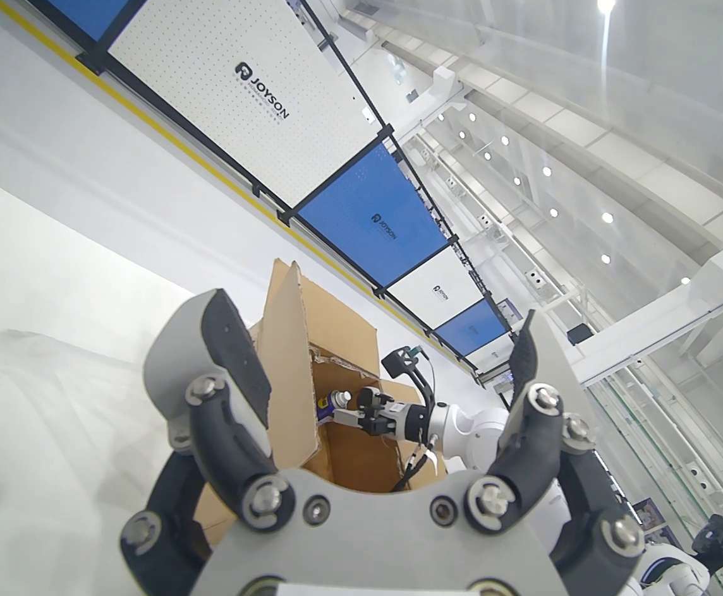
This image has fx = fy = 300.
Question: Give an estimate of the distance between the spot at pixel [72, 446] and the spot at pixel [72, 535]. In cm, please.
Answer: 9 centimetres

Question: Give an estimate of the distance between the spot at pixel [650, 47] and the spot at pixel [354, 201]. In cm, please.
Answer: 457 centimetres

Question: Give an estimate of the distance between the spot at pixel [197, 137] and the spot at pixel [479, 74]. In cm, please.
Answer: 654 centimetres

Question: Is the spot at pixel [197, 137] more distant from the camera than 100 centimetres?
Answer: yes

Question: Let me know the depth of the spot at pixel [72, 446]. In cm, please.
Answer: 32 centimetres

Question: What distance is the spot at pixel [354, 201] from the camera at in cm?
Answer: 285 centimetres

